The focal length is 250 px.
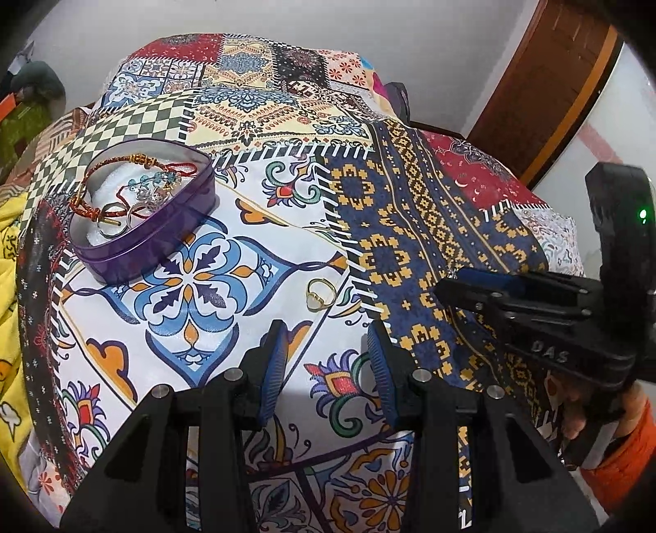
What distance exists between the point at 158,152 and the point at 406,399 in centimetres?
19.6

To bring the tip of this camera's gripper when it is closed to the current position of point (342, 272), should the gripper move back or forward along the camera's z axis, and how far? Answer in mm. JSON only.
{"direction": "forward", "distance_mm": 24}

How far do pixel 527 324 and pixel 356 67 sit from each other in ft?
2.499

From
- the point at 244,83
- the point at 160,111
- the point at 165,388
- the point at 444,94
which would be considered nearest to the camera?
the point at 165,388

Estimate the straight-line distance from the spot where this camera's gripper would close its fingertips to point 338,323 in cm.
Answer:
0.7

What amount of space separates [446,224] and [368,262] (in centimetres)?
10.1

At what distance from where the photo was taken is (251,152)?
0.181 meters

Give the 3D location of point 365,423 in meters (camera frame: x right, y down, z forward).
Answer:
(0.018, 0.078, 0.105)

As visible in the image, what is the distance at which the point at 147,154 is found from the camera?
129 millimetres

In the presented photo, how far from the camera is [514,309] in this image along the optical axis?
0.354 feet

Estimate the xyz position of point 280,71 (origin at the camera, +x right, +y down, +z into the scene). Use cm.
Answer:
(-11.4, -45.2, 45.8)

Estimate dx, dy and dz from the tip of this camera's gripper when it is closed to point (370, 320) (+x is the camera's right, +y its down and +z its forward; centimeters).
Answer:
(2.4, -0.3, 1.0)

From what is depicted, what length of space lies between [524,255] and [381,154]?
162 millimetres

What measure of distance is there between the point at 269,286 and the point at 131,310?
7.9 centimetres

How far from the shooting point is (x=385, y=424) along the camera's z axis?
106 millimetres

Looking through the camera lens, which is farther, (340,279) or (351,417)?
(340,279)

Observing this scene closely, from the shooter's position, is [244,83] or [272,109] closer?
[272,109]

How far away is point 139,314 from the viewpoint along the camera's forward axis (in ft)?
0.326

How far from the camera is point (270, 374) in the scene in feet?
0.276

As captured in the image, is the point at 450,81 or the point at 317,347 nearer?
the point at 317,347

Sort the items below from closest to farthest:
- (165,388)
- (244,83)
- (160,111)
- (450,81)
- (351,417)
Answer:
(165,388)
(351,417)
(160,111)
(244,83)
(450,81)

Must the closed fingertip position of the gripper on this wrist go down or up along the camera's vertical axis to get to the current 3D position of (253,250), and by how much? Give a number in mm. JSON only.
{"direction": "up", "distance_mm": 43}

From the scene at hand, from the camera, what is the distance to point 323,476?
0.262 feet

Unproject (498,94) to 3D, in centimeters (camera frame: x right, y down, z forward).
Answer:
(134.3, -134.5, 130.6)

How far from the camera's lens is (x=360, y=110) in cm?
50.2

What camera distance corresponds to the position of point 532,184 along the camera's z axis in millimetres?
858
